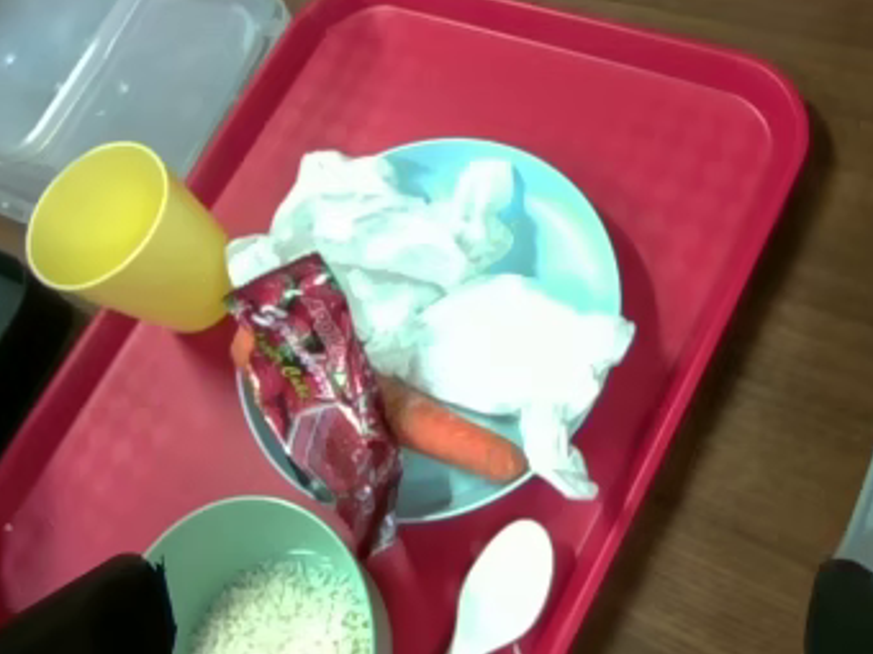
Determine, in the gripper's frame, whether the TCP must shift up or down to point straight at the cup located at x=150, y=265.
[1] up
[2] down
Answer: [2] down
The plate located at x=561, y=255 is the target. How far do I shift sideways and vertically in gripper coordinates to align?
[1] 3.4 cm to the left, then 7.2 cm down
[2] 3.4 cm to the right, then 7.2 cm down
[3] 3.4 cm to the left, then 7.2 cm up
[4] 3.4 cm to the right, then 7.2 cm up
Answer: [2] 3.4 cm to the right, then 7.2 cm down
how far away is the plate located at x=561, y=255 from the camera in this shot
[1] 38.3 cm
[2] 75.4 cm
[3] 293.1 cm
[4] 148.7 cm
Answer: [1] 38.3 cm
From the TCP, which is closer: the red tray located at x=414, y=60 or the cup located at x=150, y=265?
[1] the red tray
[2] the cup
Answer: [2] the cup
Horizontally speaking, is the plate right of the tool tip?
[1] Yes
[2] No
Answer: [1] Yes
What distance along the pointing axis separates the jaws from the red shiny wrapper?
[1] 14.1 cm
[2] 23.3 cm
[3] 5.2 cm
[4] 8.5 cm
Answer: [2] 23.3 cm
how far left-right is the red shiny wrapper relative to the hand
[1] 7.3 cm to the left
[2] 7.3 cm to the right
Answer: [1] 7.3 cm to the left
